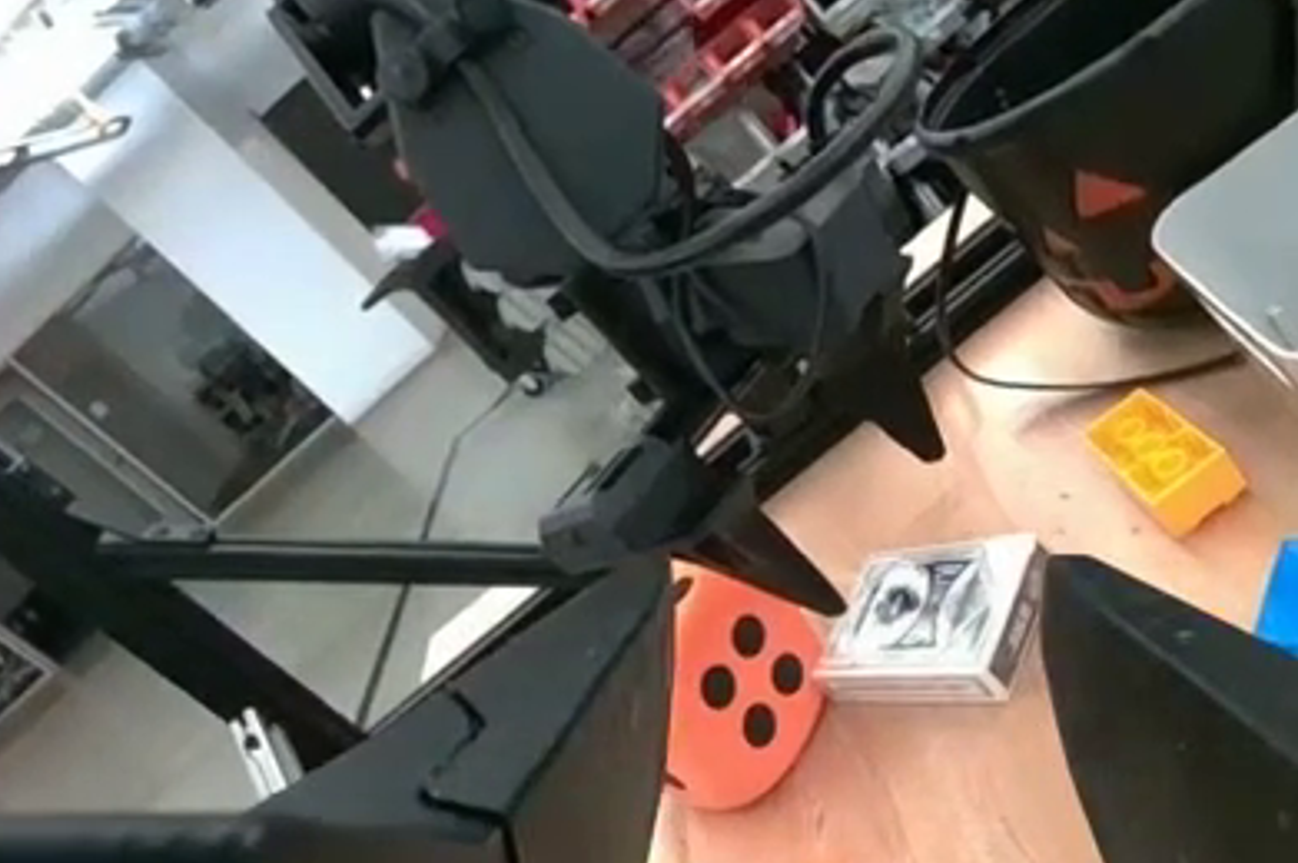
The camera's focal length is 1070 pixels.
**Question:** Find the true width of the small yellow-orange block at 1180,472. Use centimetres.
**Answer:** 3.1 centimetres

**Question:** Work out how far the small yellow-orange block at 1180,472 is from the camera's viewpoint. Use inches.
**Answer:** 15.1 inches

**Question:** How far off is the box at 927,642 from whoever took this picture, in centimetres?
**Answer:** 41.5 centimetres

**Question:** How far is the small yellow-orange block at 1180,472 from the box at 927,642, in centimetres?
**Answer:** 11.3 centimetres

